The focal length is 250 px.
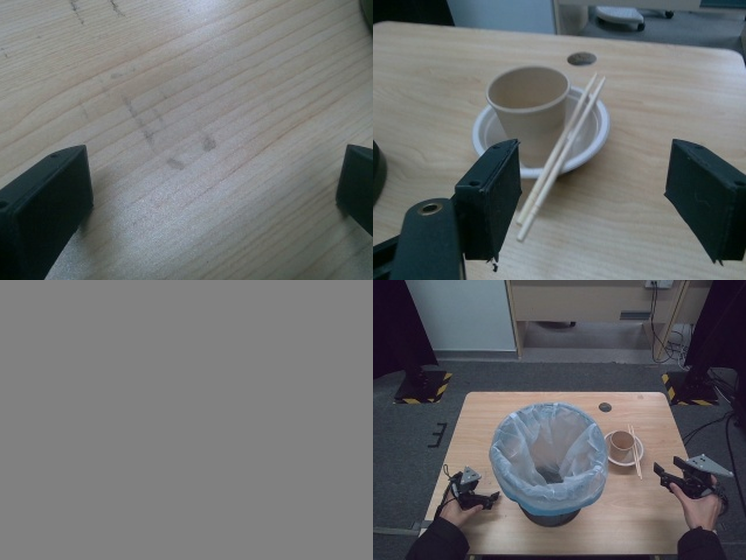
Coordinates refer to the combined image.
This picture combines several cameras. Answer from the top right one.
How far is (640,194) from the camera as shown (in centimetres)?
23.7

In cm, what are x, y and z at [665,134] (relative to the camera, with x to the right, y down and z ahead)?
(12.3, -0.6, 28.7)

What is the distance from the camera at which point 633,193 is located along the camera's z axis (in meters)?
0.24

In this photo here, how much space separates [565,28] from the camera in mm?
1701

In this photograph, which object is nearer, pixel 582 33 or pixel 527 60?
pixel 527 60

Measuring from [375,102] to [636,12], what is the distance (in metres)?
1.96

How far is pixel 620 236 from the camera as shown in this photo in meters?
0.21

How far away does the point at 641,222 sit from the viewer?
0.22 m

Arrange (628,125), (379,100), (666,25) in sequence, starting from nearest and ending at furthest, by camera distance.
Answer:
(628,125) → (379,100) → (666,25)

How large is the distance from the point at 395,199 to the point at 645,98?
0.31 m

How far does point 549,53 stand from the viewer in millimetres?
457

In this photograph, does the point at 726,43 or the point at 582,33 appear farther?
the point at 582,33

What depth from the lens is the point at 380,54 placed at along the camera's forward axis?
0.52 metres

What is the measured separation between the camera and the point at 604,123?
0.834ft

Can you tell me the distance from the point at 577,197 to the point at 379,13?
1694mm

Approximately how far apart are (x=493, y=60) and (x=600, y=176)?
0.32 meters

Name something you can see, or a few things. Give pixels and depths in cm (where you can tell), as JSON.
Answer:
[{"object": "white plate", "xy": [591, 137]}, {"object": "wooden table", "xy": [414, 82], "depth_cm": 42.8}, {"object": "chopsticks", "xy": [559, 154]}]

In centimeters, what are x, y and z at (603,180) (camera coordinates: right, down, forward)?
(4.4, 4.0, 25.2)
